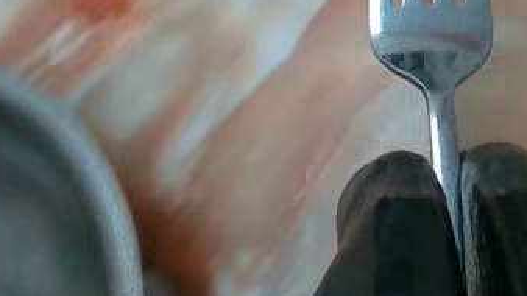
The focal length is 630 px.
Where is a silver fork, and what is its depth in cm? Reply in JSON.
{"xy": [434, 42], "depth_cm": 12.4}
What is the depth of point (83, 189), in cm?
14.9
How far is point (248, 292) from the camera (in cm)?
15.8
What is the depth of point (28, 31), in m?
0.215
